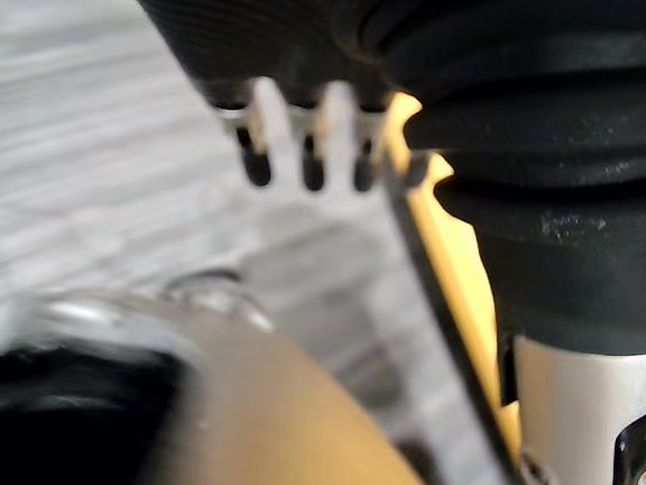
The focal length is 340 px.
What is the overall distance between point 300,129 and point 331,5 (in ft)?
0.269

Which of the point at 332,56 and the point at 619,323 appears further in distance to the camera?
the point at 332,56

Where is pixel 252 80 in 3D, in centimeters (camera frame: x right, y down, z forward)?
(-2.2, -5.1, 10.8)

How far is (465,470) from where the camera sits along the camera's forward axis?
0.639 meters

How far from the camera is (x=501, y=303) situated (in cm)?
8.1

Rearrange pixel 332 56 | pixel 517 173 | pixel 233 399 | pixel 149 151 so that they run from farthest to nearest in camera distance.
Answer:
pixel 149 151
pixel 233 399
pixel 332 56
pixel 517 173

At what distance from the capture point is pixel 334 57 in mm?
92

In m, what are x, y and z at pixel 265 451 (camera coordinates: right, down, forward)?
(-0.021, 0.077, 0.123)

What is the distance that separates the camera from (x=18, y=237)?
491mm

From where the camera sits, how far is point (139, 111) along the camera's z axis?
54.9 cm

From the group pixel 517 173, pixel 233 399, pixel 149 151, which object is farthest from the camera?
pixel 149 151

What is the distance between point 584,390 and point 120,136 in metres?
0.627

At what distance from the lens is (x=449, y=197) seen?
0.079 m

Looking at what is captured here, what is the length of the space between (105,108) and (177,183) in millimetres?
152

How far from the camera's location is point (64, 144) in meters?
0.518

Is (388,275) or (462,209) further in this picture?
(388,275)

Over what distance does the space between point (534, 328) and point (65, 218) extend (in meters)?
0.611

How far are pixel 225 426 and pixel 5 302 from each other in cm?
53.7

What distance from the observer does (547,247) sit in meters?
0.066

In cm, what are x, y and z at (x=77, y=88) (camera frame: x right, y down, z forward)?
(-37.3, -23.4, 53.0)

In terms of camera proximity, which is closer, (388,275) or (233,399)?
(233,399)

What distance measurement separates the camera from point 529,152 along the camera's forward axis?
0.060 meters
